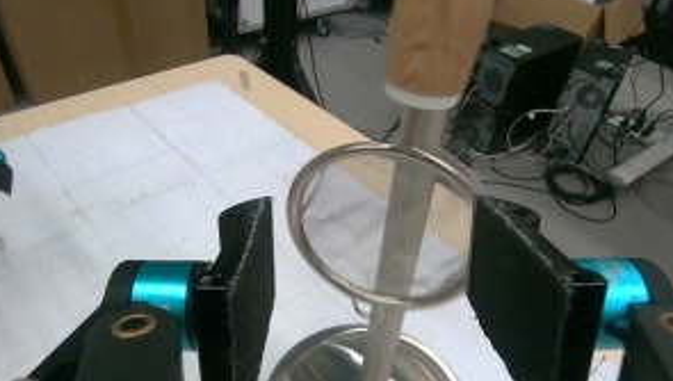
When pixel (x=279, y=103) and pixel (x=322, y=28) are compared by distance to the camera, the closer is pixel (x=279, y=103).
The camera's distance to pixel (x=290, y=76) comes out to 1.58m.
In camera coordinates, pixel (x=318, y=373) has a depth of 0.36m.
The vector from pixel (x=655, y=256) to pixel (x=290, y=76) has a length of 1.19m.
Between pixel (x=183, y=231) and pixel (x=655, y=256), the one more in the foreground is pixel (x=183, y=231).
